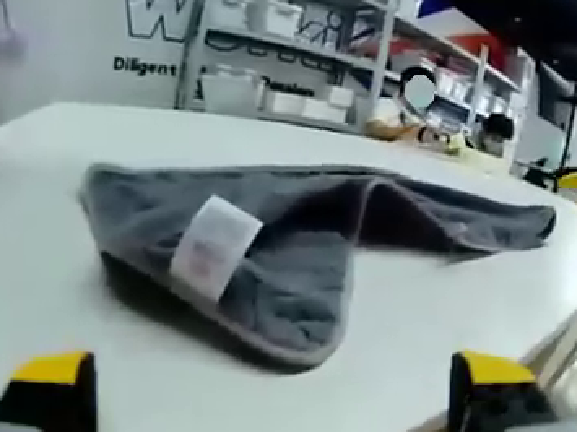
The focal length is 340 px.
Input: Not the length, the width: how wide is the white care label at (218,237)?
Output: 0.030 m
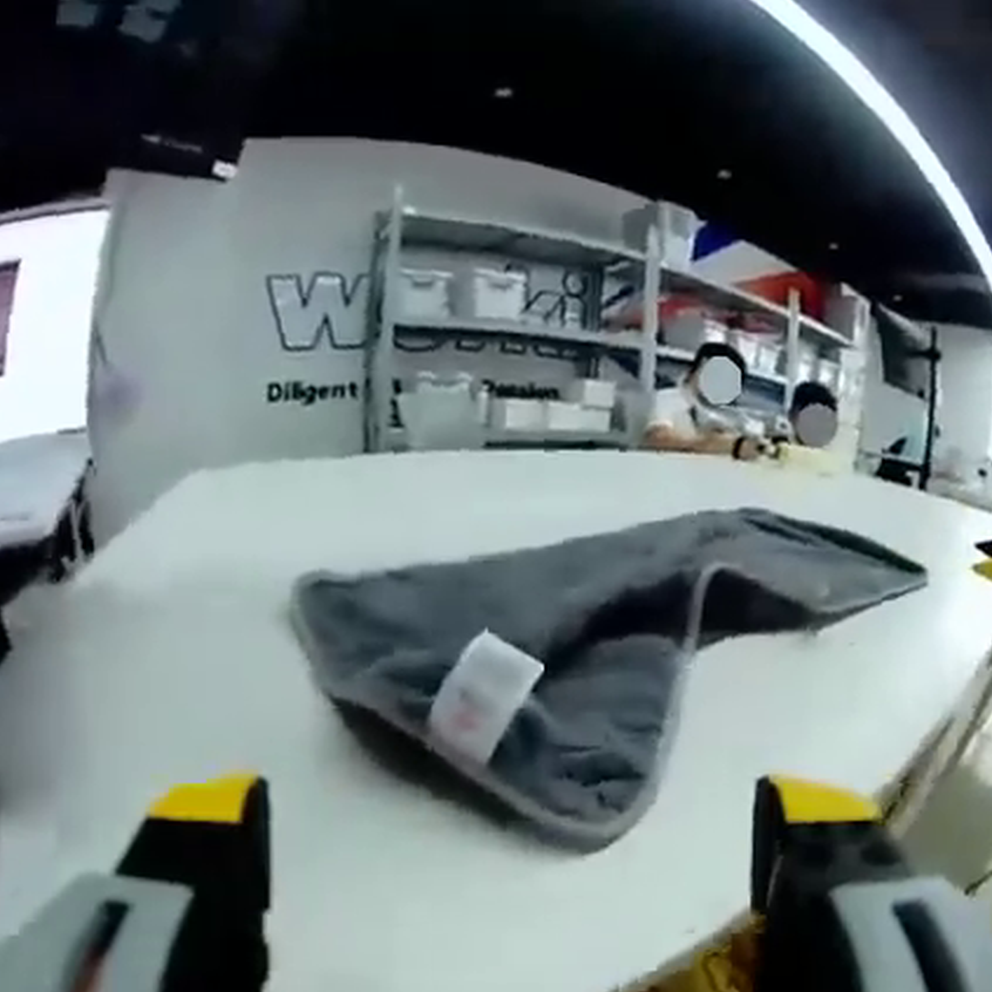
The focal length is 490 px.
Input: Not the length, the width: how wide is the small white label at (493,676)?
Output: 0.030 m
